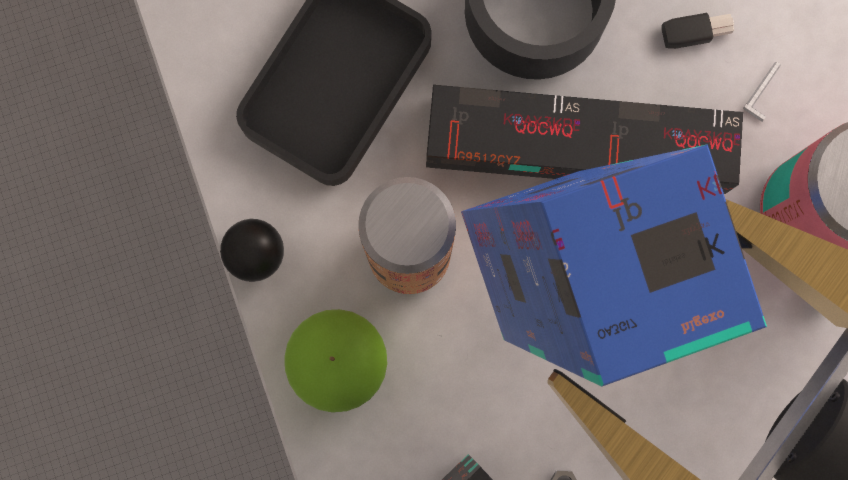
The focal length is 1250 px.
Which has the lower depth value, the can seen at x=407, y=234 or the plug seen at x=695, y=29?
The can, it seems.
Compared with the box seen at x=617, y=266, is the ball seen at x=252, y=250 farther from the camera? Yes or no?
yes
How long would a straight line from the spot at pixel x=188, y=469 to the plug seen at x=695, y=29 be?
Estimated: 1.060 meters.
